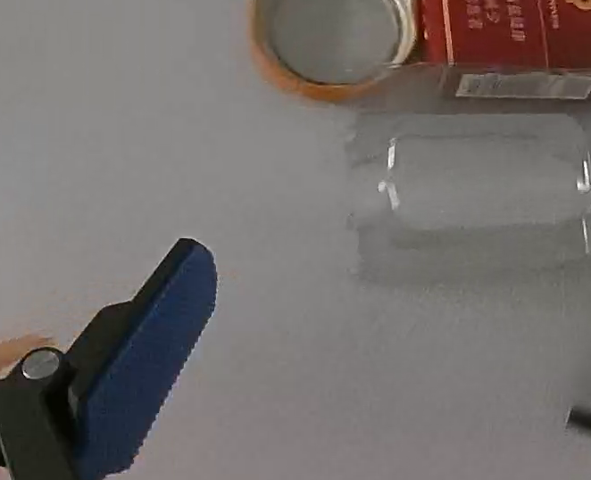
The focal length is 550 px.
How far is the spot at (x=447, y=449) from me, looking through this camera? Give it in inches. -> 6.5 inches
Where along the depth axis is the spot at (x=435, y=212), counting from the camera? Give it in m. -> 0.174 meters
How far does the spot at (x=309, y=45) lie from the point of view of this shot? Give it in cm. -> 18.2 centimeters
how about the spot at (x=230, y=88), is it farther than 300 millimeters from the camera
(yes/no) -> no
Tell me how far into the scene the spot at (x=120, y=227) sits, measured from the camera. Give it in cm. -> 17.7 centimeters
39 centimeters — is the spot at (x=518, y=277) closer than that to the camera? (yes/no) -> yes
